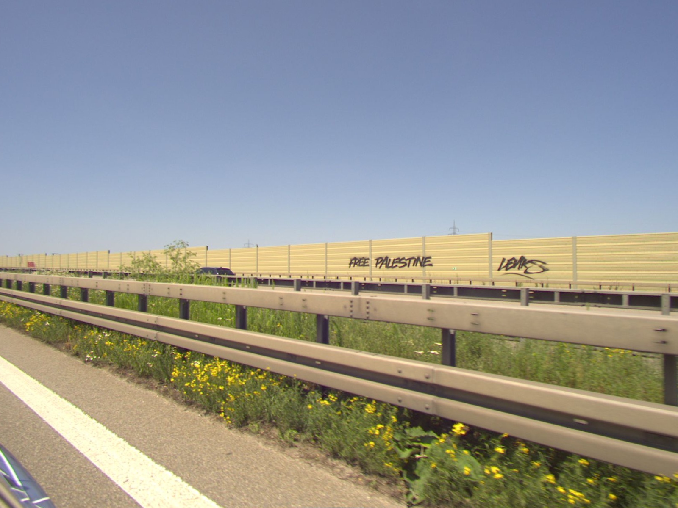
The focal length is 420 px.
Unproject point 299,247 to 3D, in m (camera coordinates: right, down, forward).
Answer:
(-3.74, -0.63, 40.09)

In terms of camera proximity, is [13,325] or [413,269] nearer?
[13,325]

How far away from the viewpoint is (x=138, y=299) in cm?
842

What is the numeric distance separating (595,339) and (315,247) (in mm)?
36412

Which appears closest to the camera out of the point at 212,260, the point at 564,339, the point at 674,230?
the point at 564,339

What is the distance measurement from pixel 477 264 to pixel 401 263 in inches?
238

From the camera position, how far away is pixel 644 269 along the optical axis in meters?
22.2

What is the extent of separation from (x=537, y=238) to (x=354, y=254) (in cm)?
1450

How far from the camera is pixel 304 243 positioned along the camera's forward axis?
3948 centimetres

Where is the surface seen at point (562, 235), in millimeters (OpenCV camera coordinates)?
(13166, -1062, 24804)

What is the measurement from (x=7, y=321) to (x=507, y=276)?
992 inches

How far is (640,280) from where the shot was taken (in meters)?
22.3

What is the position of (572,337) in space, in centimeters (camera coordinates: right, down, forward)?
(132, 46, 238)

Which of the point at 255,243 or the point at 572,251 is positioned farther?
the point at 255,243

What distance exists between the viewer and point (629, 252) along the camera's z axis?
22644mm

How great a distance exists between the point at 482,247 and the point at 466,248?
1130 mm

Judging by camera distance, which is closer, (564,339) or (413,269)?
(564,339)

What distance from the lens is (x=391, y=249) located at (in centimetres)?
3302

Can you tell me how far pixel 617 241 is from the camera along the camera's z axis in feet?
75.5

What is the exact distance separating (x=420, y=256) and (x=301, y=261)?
42.1 feet

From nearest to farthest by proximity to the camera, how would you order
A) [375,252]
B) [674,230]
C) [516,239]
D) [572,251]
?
1. [674,230]
2. [572,251]
3. [516,239]
4. [375,252]

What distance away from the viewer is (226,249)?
4808 centimetres

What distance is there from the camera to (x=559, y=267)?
24.9 metres
